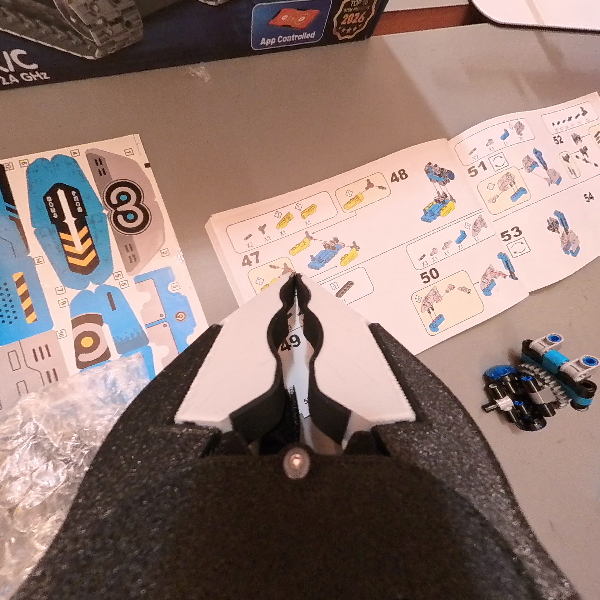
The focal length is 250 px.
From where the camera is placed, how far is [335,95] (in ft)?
0.598

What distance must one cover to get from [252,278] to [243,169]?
0.236ft

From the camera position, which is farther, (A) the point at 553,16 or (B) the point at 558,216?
(A) the point at 553,16

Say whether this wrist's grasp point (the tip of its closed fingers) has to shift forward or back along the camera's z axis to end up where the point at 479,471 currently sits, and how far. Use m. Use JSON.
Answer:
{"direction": "back", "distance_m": 0.099}

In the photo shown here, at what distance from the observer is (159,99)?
0.159 metres

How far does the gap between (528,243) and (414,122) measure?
0.122 m

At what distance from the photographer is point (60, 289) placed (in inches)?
5.28

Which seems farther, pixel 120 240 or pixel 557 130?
pixel 557 130

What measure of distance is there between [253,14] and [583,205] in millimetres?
275

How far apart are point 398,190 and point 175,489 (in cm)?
18.4

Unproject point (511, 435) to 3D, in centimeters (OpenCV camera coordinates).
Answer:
(14.0, 9.0, 16.7)

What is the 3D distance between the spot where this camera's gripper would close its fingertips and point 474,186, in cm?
15.0

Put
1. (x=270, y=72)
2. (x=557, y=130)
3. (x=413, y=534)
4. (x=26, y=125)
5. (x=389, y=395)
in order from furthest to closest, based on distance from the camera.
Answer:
(x=557, y=130) > (x=270, y=72) > (x=26, y=125) > (x=389, y=395) > (x=413, y=534)

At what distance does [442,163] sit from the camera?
0.582 feet

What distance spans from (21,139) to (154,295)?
0.376ft

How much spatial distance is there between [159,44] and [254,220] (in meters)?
0.115

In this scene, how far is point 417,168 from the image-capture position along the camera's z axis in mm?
170

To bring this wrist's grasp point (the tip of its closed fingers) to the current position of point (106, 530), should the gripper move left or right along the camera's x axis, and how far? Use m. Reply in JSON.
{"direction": "left", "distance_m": 0.033}

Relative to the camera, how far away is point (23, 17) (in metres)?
0.118

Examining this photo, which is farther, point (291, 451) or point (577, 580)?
point (577, 580)

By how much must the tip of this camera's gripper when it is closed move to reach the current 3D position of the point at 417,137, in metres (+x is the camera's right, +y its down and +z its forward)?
(0.088, -0.108, 0.036)

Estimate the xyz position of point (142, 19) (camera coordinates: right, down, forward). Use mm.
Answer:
(-84, -149, 134)

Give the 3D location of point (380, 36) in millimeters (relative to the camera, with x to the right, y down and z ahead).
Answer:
(63, -207, 198)

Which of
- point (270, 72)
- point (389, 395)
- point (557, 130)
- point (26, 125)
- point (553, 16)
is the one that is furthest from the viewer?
point (553, 16)

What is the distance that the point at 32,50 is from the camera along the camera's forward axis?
0.130m

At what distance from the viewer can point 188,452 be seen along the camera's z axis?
2.23 inches

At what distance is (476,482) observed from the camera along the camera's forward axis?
52 millimetres
